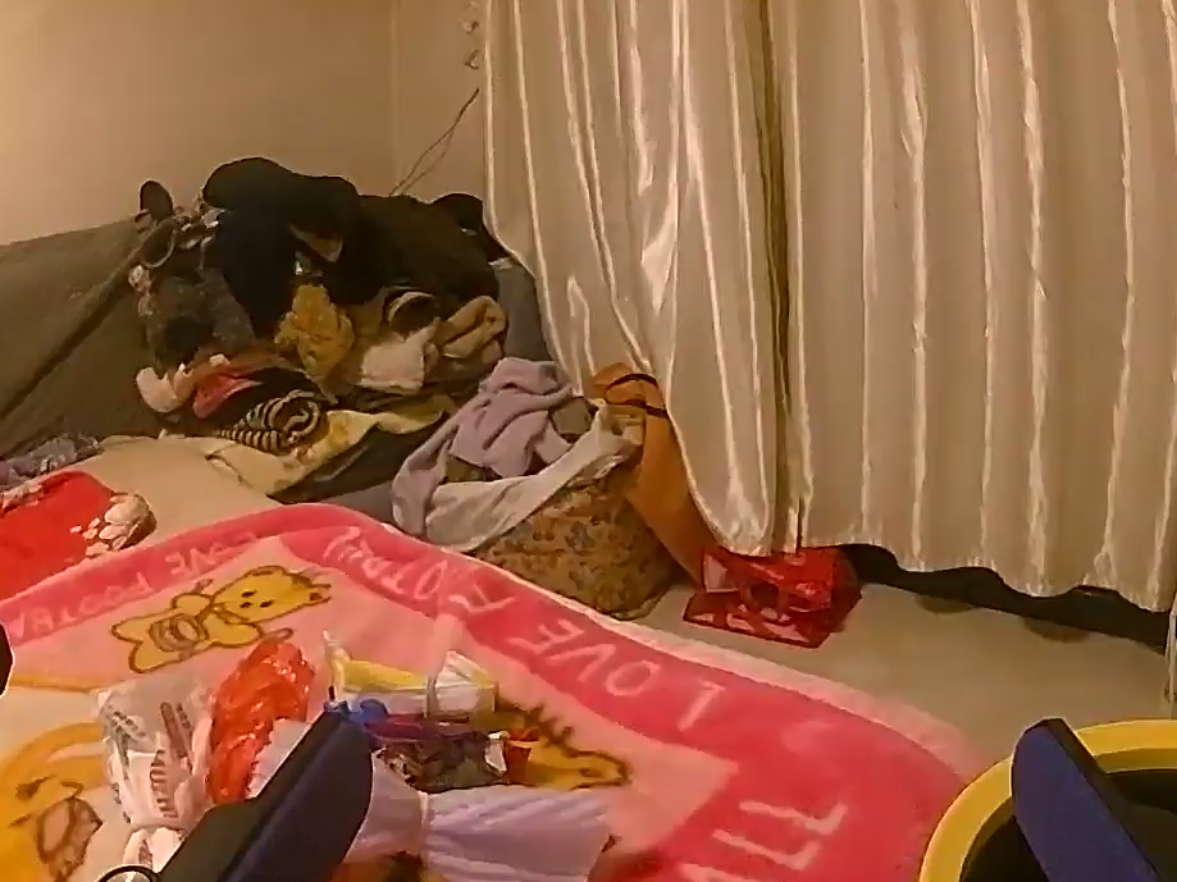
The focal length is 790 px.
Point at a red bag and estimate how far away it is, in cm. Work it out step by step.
Location: (793, 598)
Edges: (690, 597), (858, 597)
Span in pixels = 858 - 690 = 168 px
Real span ~ 36.1 cm
Distance from the camera = focal length * real span / span in pixels = 790 * 36.1 / 168 = 169.8 cm
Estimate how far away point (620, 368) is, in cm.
190.0
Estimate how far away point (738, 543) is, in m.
1.65
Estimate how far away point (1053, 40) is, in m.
1.09
